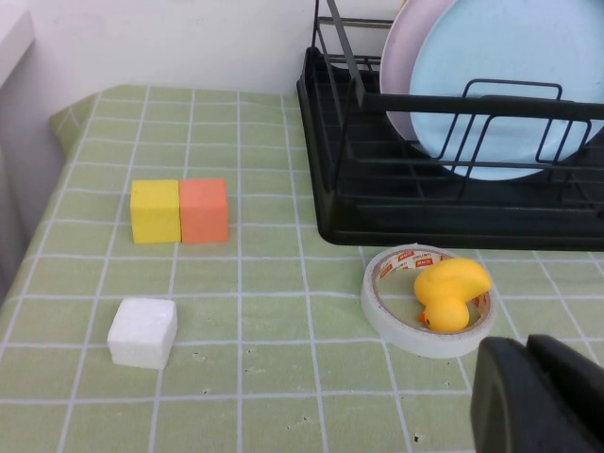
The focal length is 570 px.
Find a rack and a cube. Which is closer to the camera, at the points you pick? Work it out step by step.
Rack: pixel (382, 193), depth ≈ 49.8 cm
Cube: pixel (142, 335), depth ≈ 34.9 cm
Depths: 34.9 < 49.8
Answer: cube
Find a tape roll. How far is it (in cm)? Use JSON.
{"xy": [422, 342], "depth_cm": 37.9}
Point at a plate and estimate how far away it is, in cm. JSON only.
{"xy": [548, 41], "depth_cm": 49.2}
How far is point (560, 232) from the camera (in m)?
0.480
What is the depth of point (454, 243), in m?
0.474
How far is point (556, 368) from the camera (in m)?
0.096
